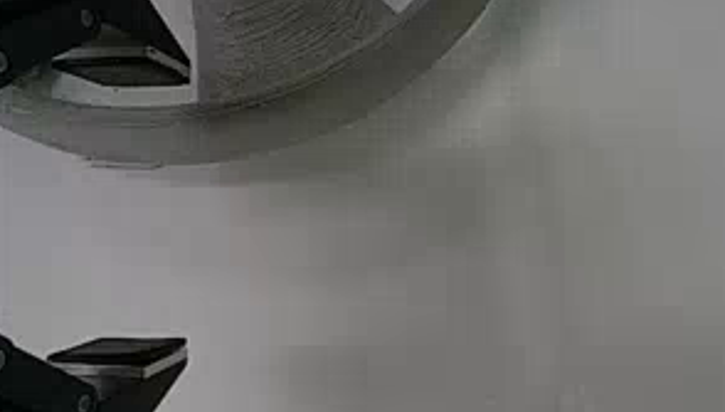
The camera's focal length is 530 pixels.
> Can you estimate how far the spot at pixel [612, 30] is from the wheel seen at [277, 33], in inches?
5.6in.
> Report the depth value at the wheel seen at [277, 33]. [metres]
0.220m.
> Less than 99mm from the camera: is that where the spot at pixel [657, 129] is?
Nope.
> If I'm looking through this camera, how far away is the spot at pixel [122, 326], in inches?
9.2in.
